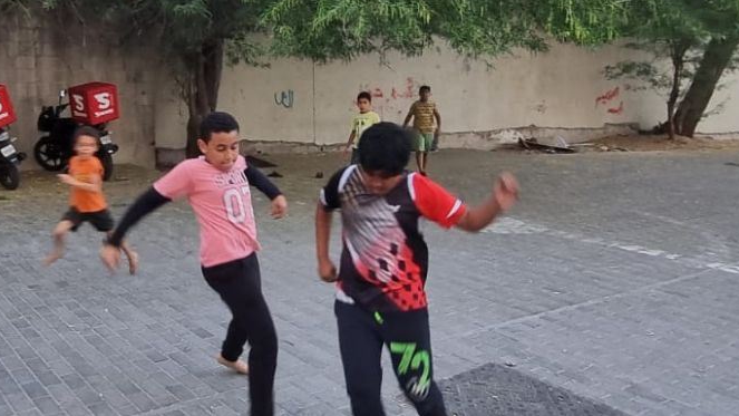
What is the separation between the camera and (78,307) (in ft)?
20.0

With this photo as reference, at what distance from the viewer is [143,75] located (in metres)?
14.2

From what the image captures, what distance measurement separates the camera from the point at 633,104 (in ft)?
71.9

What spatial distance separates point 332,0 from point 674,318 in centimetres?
458

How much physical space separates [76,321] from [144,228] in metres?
3.45

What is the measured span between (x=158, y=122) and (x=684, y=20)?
28.1 ft

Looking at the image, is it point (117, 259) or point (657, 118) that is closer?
point (117, 259)

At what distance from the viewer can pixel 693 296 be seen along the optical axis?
6632 mm

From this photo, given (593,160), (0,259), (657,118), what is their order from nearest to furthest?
(0,259)
(593,160)
(657,118)

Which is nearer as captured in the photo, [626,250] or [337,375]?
[337,375]

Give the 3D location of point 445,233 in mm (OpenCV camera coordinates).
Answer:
(816, 278, 8948)

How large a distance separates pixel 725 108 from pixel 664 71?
9.66 ft

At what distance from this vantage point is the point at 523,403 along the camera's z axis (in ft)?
14.6

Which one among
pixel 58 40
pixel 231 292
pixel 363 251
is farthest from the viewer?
pixel 58 40

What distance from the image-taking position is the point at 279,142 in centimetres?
1592

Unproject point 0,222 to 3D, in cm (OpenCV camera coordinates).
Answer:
(-405, 16, 919)

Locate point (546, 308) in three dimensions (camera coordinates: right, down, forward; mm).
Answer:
(1337, 758, 6251)

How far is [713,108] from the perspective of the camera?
2272cm

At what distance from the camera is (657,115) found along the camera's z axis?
22.4m

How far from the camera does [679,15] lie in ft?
34.8

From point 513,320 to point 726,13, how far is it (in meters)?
9.60

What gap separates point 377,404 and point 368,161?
94cm

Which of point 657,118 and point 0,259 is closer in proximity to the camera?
point 0,259
